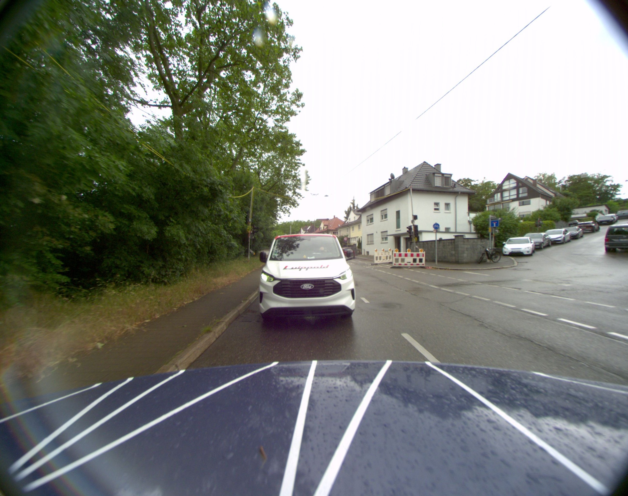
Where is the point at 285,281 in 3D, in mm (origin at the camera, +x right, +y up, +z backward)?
(-556, -570, -4049)

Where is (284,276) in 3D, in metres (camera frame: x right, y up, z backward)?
(-0.58, -0.49, -4.18)

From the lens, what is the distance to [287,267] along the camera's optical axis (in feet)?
15.2

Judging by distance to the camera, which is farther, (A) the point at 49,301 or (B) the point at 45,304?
(A) the point at 49,301

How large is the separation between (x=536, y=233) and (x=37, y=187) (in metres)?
39.4

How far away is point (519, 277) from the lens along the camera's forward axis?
32.9ft

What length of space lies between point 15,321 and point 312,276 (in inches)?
202

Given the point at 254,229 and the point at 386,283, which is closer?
the point at 386,283

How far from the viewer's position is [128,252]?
6.18 meters

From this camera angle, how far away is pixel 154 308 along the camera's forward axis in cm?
475

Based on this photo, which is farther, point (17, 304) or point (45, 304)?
point (45, 304)

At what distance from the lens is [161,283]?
750cm

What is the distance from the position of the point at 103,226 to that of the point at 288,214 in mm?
27152

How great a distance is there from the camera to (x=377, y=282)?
32.4 ft

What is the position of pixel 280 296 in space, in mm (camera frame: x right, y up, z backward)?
(-611, -818, -3915)

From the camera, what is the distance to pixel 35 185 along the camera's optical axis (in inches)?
130

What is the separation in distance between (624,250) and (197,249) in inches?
1095

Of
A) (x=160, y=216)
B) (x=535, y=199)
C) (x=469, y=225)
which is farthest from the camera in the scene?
(x=535, y=199)

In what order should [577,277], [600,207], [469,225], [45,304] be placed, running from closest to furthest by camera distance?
[45,304]
[577,277]
[469,225]
[600,207]

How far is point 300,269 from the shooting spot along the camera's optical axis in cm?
446

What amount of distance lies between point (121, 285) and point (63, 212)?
3.27m

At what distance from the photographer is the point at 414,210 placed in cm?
2453

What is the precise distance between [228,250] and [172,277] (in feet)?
9.38
